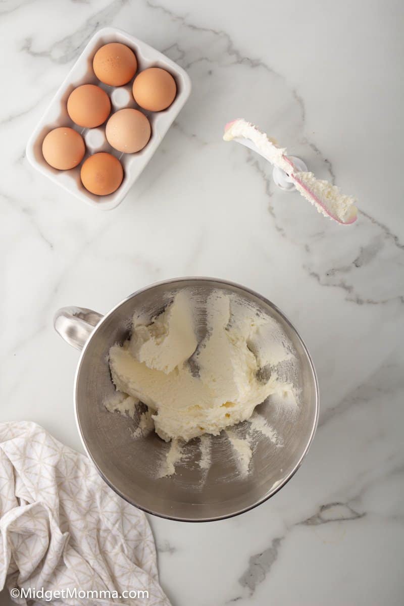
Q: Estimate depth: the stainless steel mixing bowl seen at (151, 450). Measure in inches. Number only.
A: 26.4
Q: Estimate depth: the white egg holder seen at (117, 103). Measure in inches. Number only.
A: 27.6
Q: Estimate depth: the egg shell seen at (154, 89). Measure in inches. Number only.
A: 26.3
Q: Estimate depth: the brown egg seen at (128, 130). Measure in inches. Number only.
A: 26.4
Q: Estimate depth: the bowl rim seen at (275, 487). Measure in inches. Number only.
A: 24.1
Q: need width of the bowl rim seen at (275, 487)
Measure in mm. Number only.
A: 215
